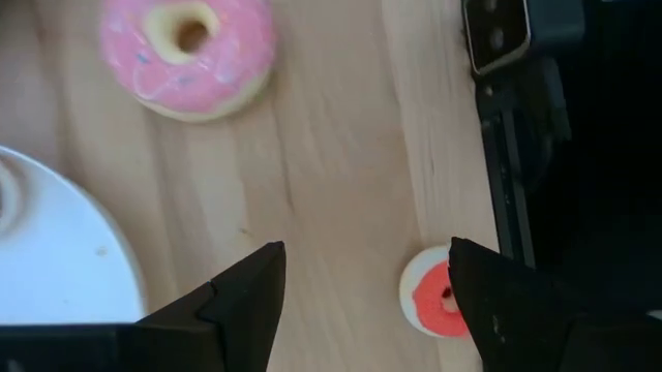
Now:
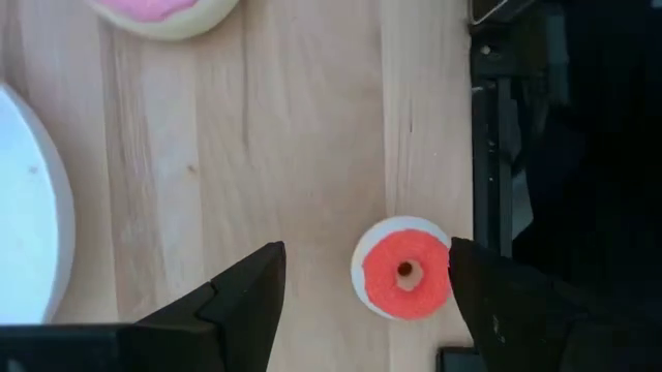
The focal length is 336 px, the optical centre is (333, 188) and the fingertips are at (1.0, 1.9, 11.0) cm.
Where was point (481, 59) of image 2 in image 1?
[485, 100]
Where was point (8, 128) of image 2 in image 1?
[74, 216]
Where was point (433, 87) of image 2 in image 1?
[448, 128]
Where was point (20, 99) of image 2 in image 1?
[82, 190]
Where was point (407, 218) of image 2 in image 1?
[440, 249]
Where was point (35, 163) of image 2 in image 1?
[103, 245]
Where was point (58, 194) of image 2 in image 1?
[133, 268]
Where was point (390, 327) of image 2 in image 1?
[438, 344]
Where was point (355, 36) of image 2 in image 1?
[373, 93]
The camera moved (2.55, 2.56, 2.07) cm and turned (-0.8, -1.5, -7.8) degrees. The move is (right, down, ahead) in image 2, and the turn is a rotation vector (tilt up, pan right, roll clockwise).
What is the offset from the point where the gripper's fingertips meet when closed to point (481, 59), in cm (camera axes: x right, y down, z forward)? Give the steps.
Same point in image 1: (485, 100)
Lens distortion: small
Corrected for the turn = (485, 100) rotated by (0.8, 1.5, 7.8) degrees = (507, 116)
Parallax in y = 116 - 59 = 57 px
Pixels from centre = 116 - 188 = -72 px
Depth = (focal length * move down - pixels from centre * move ahead) / parallax = (336 * 2.56 - (-72) * 2.07) / 57 = (860.16 - (-149.04)) / 57 = 1009.2 / 57 = 17.7 cm
Right of the camera = (x - centre x) * depth / focal length = (481 - 333) * 17.7 / 336 = 7.8 cm
Down from the camera = (y - centre y) * depth / focal length = (59 - 188) * 17.7 / 336 = -6.8 cm
Offset = (right, down, depth) - fingertips = (7.8, -6.8, 17.7) - (1.0, 1.9, 11.0) = (6.8, -8.7, 6.7) cm
Between the fingers? no
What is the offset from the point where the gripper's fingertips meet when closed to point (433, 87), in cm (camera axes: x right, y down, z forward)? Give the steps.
Same point in image 1: (448, 128)
Lens distortion: small
Corrected for the turn = (448, 128) rotated by (0.8, 1.5, 7.8) degrees = (466, 140)
Parallax in y = 140 - 87 = 53 px
Pixels from centre = 140 - 188 = -48 px
Depth = (focal length * move down - pixels from centre * move ahead) / parallax = (336 * 2.56 - (-48) * 2.07) / 53 = (860.16 - (-99.36)) / 53 = 959.52 / 53 = 18.1 cm
Right of the camera = (x - centre x) * depth / focal length = (433 - 333) * 18.1 / 336 = 5.4 cm
Down from the camera = (y - centre y) * depth / focal length = (87 - 188) * 18.1 / 336 = -5.4 cm
Offset = (right, down, depth) - fingertips = (5.4, -5.4, 18.1) - (1.0, 1.9, 11.0) = (4.4, -7.3, 7.1) cm
Between the fingers? no
